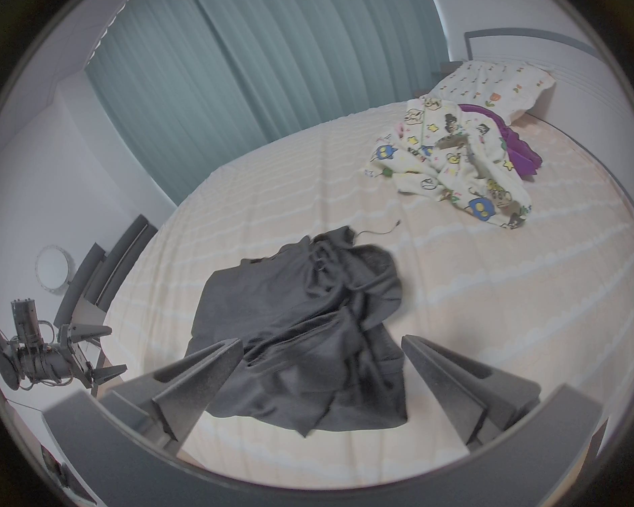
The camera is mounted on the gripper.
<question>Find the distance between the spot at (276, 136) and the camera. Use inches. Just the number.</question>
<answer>52.3</answer>
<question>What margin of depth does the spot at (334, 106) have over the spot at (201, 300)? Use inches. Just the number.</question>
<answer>33.6</answer>
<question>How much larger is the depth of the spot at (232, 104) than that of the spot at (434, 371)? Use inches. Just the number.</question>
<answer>41.1</answer>
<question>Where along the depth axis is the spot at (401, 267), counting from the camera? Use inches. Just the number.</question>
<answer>7.7</answer>
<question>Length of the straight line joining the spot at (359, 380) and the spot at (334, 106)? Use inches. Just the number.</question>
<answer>63.0</answer>
